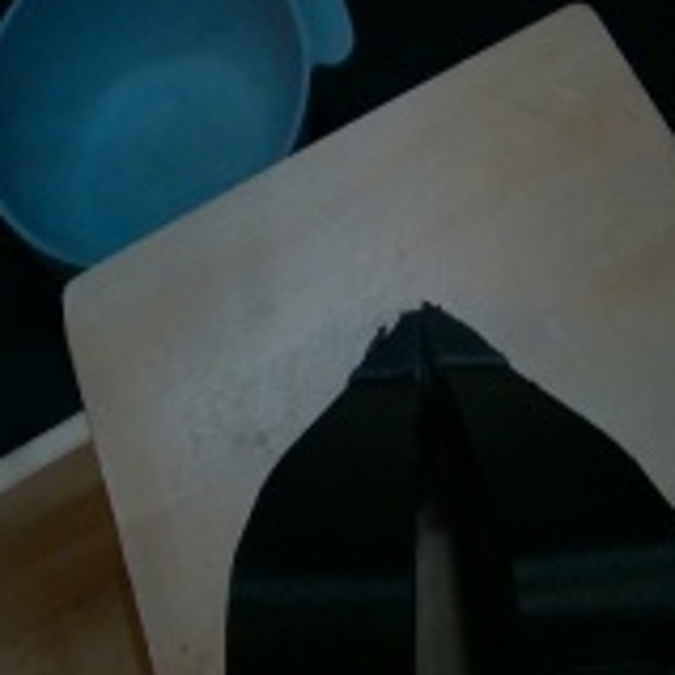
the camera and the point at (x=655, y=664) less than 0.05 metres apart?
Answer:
No.
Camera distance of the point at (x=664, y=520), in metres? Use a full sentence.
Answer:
Seen from the camera, the point at (x=664, y=520) lies at a depth of 0.073 metres.
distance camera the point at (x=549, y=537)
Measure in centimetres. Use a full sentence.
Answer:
The camera is separated from the point at (x=549, y=537) by 7.4 centimetres.
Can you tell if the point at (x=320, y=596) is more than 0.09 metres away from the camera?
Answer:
No.
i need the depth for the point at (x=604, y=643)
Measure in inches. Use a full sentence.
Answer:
The point at (x=604, y=643) has a depth from the camera of 2.8 inches.
